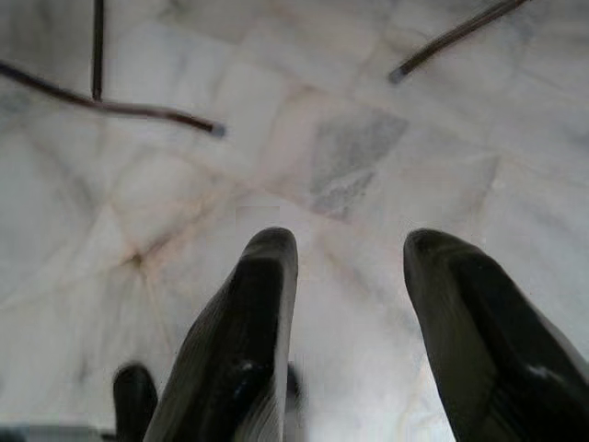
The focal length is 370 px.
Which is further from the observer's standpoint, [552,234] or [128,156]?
[128,156]

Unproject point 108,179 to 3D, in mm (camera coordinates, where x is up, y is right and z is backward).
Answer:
(82, -411, -804)

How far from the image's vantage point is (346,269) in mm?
673

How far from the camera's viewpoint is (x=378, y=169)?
0.727 metres

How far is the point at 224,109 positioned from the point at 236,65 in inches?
4.53

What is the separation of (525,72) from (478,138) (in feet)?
0.778

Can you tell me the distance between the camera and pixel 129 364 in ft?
2.192

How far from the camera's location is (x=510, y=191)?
694mm

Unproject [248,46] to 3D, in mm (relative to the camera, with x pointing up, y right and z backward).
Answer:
(398, -112, -862)

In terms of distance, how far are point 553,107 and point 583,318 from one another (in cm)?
45.2

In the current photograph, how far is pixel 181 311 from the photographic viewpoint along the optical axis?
0.683 m

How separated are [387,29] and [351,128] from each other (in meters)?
0.280

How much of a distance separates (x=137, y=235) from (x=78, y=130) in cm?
32.3

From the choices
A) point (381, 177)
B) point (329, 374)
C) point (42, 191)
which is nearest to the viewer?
point (329, 374)

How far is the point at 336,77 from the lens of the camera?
82.0cm

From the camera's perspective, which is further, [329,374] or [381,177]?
[381,177]

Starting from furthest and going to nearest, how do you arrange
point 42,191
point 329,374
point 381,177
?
point 42,191, point 381,177, point 329,374

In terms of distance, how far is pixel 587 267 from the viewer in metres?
0.634

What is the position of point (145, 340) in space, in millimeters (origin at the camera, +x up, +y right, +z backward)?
(-227, -276, -676)

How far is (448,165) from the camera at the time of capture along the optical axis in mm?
721

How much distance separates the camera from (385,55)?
83.0 cm

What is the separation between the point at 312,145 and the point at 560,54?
2.021 ft

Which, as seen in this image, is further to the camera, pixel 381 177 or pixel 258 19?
pixel 258 19
